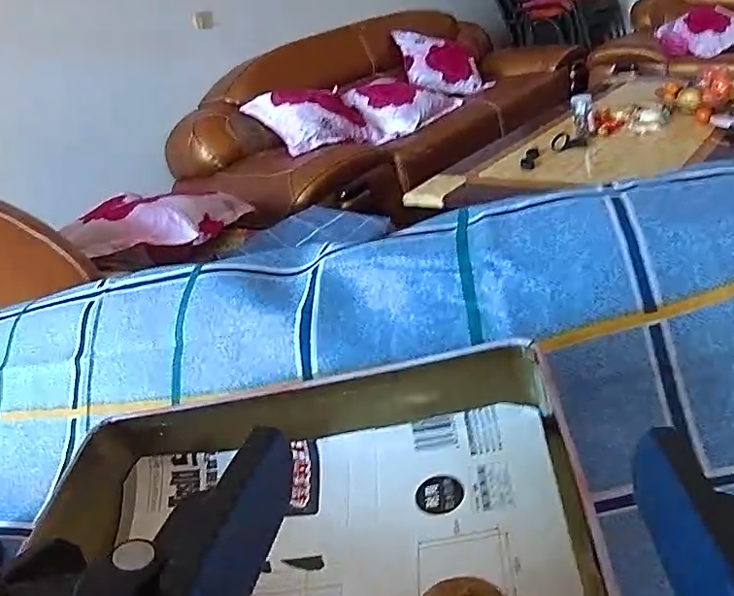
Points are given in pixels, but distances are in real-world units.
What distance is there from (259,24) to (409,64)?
783mm

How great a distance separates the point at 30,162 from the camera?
6.861 ft

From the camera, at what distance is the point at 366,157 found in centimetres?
206.8

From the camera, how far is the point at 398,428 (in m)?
0.245

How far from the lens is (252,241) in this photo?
1517 mm

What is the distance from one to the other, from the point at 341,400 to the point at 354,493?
3.9 centimetres

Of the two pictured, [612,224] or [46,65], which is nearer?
[612,224]

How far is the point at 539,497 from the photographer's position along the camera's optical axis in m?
0.203

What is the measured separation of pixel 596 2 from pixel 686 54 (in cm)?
96.7

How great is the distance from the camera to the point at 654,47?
2724 mm

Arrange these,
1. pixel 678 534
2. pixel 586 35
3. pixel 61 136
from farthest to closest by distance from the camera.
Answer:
pixel 586 35, pixel 61 136, pixel 678 534

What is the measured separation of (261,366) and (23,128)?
91.23 inches

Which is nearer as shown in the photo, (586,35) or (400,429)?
(400,429)

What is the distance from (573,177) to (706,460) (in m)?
1.249

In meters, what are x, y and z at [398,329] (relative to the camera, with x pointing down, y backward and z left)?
(0.014, -0.273, -0.014)

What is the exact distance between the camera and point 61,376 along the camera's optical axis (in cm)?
33.3

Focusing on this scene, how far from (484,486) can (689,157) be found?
4.372ft

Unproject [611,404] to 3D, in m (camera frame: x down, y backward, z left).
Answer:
(0.044, -0.222, -0.097)

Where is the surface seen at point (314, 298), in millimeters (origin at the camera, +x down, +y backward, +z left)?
(0, -293, 26)

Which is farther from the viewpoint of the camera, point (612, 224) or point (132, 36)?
point (132, 36)

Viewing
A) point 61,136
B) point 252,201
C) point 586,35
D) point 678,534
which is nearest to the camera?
point 678,534

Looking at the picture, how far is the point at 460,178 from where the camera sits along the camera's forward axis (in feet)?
5.040

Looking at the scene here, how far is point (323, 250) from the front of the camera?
32.7 cm
